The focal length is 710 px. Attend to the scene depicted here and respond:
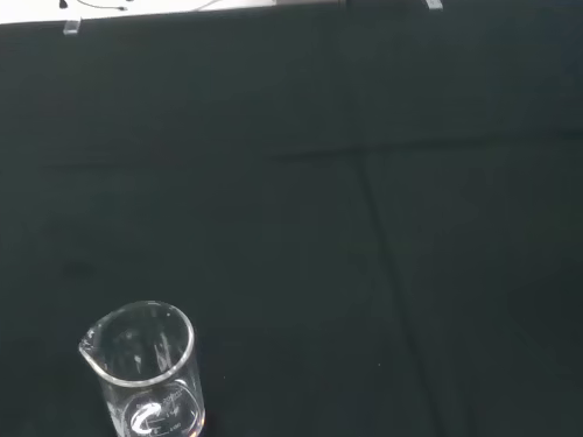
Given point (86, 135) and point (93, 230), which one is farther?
point (86, 135)

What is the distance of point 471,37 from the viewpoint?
92.9 cm

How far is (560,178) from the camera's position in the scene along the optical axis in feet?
2.363

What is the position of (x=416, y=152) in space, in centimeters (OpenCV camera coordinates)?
(13.1, -7.0, 75.4)

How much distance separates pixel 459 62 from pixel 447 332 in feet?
1.396

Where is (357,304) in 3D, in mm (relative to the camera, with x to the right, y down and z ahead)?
(55, 73, 600)

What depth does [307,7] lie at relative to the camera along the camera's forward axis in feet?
3.268

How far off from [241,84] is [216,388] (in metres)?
0.430

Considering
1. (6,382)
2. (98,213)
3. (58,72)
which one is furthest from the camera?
(58,72)

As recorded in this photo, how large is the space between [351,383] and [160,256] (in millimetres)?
212

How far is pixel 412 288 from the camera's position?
2.015 feet

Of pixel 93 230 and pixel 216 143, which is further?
pixel 216 143

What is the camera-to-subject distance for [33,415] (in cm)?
52.2

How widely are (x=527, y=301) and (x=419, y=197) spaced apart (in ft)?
0.493

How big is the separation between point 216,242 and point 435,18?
50.2cm

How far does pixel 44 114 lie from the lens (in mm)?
809

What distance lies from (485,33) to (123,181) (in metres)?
0.514

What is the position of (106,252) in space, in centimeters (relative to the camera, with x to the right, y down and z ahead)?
(-16.9, 3.1, 64.7)

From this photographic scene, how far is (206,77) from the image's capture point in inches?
34.12

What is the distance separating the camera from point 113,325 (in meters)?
0.472

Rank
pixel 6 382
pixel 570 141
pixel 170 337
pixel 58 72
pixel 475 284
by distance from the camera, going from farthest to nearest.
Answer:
pixel 58 72
pixel 570 141
pixel 475 284
pixel 6 382
pixel 170 337

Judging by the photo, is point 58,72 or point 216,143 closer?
point 216,143

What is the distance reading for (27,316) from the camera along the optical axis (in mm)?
592
